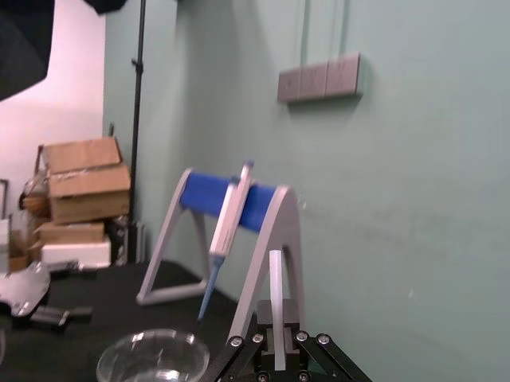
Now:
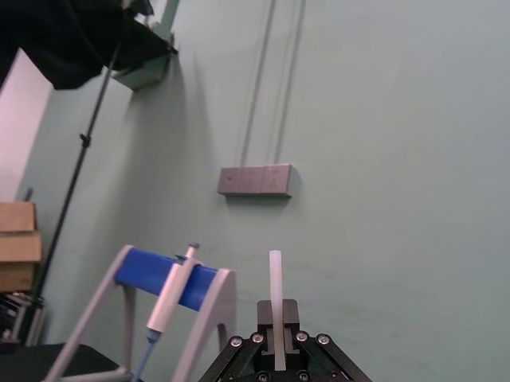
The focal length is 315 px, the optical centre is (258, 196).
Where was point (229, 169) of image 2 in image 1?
[288, 73]
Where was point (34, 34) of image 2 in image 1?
out of view
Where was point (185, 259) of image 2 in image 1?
[239, 180]
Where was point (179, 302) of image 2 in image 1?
[239, 225]
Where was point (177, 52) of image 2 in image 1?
out of view
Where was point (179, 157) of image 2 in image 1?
[234, 68]
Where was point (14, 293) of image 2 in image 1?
[120, 216]
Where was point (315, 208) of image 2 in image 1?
[392, 106]
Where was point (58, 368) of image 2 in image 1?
[147, 284]
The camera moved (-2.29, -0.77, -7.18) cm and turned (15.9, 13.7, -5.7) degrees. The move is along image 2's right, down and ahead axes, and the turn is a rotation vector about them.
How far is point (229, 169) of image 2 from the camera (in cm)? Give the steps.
Same point in image 1: (288, 73)
Lens distortion: small
Without the rotation = (288, 73) rotated by (-15.9, -13.7, 5.7) degrees = (220, 166)
Disparity in x = 220 - 229 = -9 px, too small to triangulate
Depth: about 102.1 cm
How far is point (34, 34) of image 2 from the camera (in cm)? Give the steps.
Same point in image 1: out of view, so can't triangulate
Depth: about 107.2 cm
